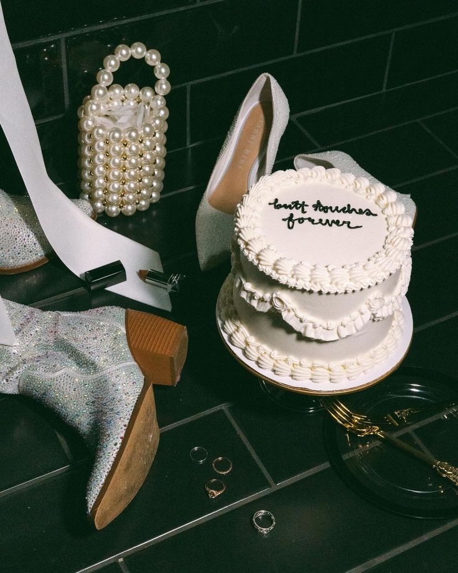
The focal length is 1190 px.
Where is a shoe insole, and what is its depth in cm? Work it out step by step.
Position in the image: (243, 159)
Edge pixels: (221, 210), (269, 101)
Span in the image = sqrt((269 - 221)^2 + (210 - 101)^2) = 119 px
Real span ≈ 14.4 cm
Depth = focal length * real span / span in the image = 1190 * 14.4 / 119 = 144.0 cm
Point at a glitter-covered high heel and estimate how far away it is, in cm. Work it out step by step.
Position in the image: (240, 167)
Edge pixels: (201, 268), (275, 81)
Span in the image = sqrt((275 - 201)^2 + (268 - 81)^2) = 201 px
Real span ≈ 24.0 cm
Depth = focal length * real span / span in the image = 1190 * 24.0 / 201 = 142.1 cm
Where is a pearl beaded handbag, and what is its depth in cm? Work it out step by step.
Position in the image: (124, 136)
Edge pixels: (115, 216), (136, 42)
Span in the image = sqrt((136 - 115)^2 + (216 - 42)^2) = 175 px
Real span ≈ 21.1 cm
Depth = focal length * real span / span in the image = 1190 * 21.1 / 175 = 143.5 cm
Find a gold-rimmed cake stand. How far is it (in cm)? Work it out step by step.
Position in the image: (328, 386)
Edge pixels: (244, 367), (401, 362)
Span in the image = sqrt((401 - 244)^2 + (367 - 362)^2) = 157 px
Real span ≈ 15.3 cm
Depth = focal length * real span / span in the image = 1190 * 15.3 / 157 = 116.0 cm
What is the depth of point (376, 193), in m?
1.168
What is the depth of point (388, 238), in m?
1.126
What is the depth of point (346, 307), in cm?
111.5
